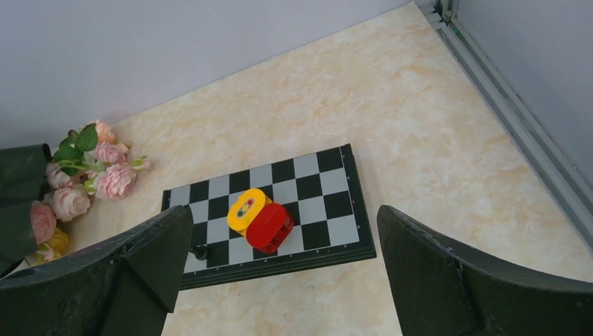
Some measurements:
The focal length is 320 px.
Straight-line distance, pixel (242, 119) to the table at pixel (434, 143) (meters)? approximately 0.336 meters
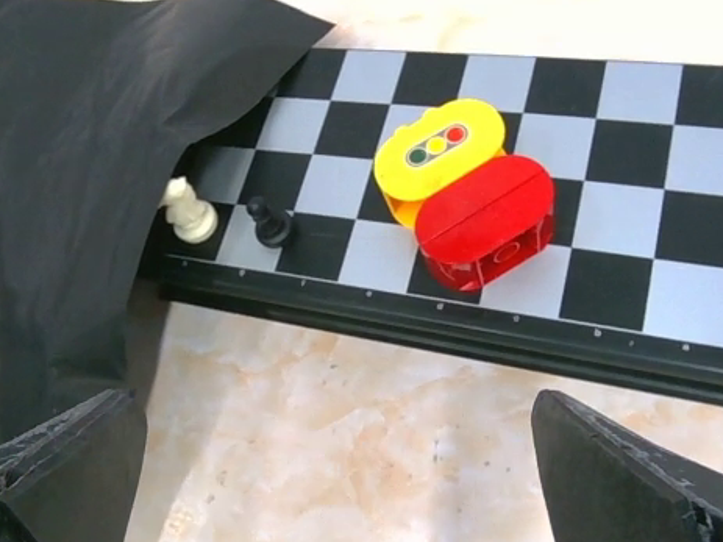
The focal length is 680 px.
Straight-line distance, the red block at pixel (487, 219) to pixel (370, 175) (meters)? approximately 0.084 meters
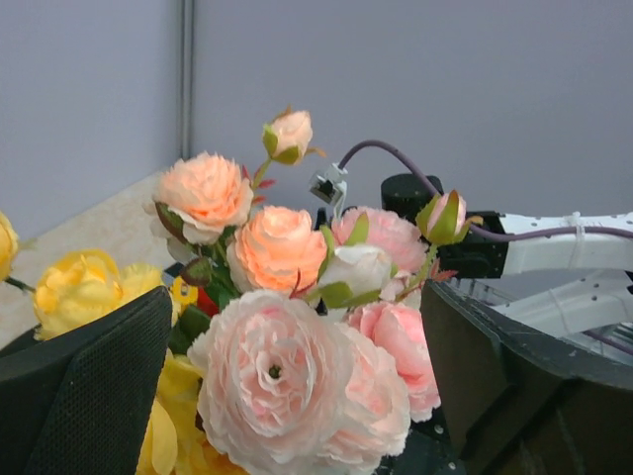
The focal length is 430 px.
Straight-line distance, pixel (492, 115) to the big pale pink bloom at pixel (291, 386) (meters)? approximately 0.728 meters
